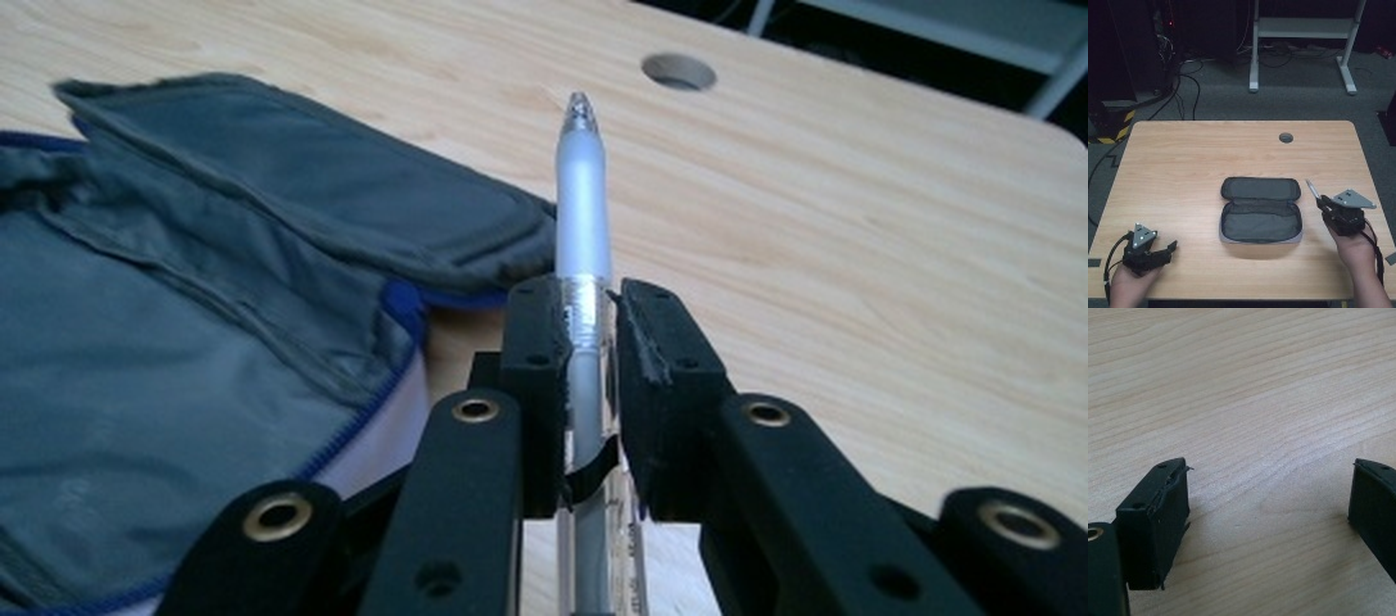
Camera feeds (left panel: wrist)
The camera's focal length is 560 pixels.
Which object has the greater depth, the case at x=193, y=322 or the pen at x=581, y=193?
case
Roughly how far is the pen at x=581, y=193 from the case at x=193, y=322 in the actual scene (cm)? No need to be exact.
16
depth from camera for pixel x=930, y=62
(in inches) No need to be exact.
58
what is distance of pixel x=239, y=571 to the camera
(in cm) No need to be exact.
5
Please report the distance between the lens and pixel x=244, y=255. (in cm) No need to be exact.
20
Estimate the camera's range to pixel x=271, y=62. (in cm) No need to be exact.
33
